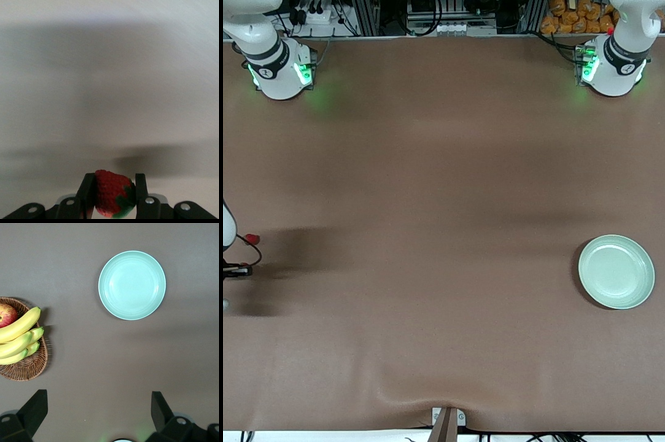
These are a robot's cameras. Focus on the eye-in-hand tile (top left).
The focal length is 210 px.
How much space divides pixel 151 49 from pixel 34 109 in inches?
4.02

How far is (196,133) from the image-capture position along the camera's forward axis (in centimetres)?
15.8

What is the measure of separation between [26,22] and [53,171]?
12.2cm

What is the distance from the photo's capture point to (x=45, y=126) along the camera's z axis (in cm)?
17.3

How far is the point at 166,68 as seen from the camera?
0.14 meters

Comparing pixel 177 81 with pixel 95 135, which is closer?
pixel 177 81

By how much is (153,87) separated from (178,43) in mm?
35

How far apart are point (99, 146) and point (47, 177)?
60 mm

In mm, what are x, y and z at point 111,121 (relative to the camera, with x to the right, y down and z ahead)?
(2, 9, 164)

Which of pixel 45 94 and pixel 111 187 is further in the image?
pixel 45 94

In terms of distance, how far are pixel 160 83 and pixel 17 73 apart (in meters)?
0.11

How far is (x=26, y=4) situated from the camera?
0.14 m

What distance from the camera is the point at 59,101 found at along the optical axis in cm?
16.4

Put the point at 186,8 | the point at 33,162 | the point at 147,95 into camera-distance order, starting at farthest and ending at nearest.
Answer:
the point at 33,162
the point at 147,95
the point at 186,8

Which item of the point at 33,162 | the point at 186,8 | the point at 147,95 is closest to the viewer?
the point at 186,8

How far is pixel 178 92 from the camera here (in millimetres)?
149

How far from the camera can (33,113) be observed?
17.1 cm

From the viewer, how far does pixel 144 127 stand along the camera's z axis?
16.2 centimetres

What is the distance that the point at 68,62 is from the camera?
15.3cm

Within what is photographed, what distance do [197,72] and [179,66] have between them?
0.01 meters

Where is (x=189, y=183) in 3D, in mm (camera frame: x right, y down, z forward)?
(71, 65, 174)

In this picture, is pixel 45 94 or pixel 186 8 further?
pixel 45 94

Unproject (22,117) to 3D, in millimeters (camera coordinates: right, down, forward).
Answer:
(-70, 6, 173)
